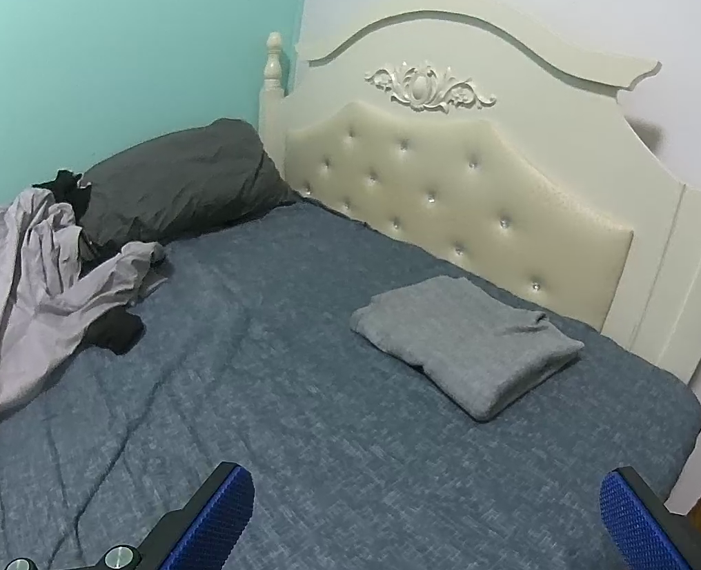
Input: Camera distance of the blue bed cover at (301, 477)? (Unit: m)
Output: roughly 0.461 m
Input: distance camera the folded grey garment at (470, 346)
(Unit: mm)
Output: roughly 584 mm
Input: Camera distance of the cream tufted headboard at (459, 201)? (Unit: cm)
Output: roughly 86.0 cm
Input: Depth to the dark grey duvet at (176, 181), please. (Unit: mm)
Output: roughly 1031 mm
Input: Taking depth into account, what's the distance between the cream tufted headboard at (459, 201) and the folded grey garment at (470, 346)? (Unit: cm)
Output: roughly 38.6 cm
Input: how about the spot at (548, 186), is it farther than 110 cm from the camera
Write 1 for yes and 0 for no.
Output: 0
